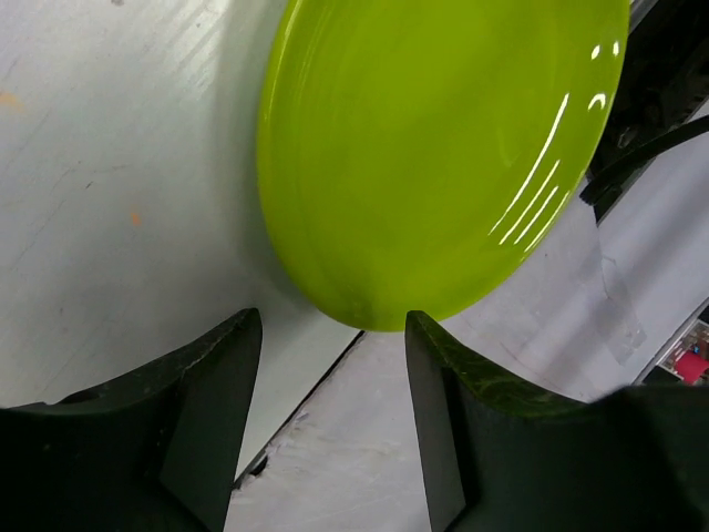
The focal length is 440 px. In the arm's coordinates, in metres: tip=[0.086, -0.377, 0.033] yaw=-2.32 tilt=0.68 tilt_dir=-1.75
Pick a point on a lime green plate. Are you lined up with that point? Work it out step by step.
Lime green plate: at (429, 130)
Spot straight below the gripper: (324, 313)
Gap right in the picture ≈ 0.047 m
Gap up in the picture ≈ 0.056 m
Picture right, in the arm's axes = (cos(yaw), sin(yaw)) = (cos(-2.32), sin(-2.32)) = (-0.681, -0.732)
Picture up, in the arm's axes = (-sin(yaw), cos(yaw)) = (0.732, -0.681)
Move = gap right × picture right + gap up × picture up = 0.047 × (-0.681, -0.732) + 0.056 × (0.732, -0.681) = (0.009, -0.073) m
Target = tip + move = (0.086, -0.377) + (0.009, -0.073) = (0.095, -0.450) m
Length of the move = √(0.009² + (-0.073)²) = 0.074 m
Lined up (within 0.02 m)? 0.074 ≥ 0.02, so no
